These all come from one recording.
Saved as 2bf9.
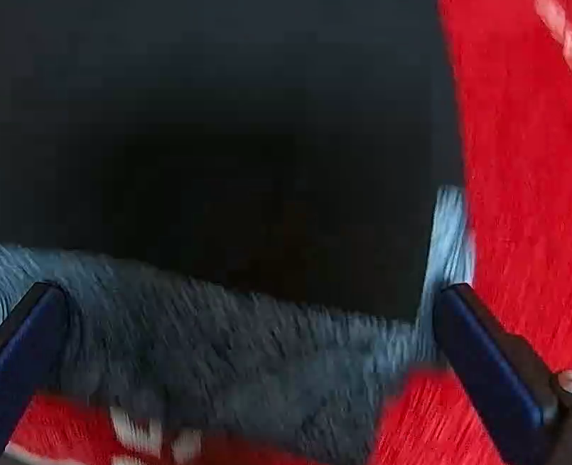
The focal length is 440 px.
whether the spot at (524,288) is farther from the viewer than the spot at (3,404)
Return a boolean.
True

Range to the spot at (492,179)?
Roughly 18.1 centimeters.

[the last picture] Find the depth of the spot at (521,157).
Roughly 19.0 centimeters.

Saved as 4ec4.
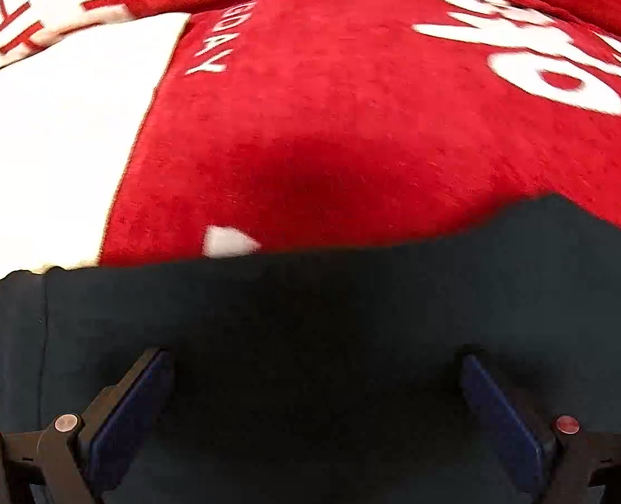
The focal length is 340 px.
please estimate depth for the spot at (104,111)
Roughly 20.9 centimeters.

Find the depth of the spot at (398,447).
Roughly 9.2 centimeters.

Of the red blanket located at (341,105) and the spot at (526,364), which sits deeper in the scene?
The red blanket located at (341,105).

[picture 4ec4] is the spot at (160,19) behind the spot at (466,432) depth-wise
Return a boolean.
True

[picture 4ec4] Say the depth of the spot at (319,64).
Roughly 19.5 centimeters.

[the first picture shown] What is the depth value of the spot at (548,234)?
Roughly 18.1 centimeters.

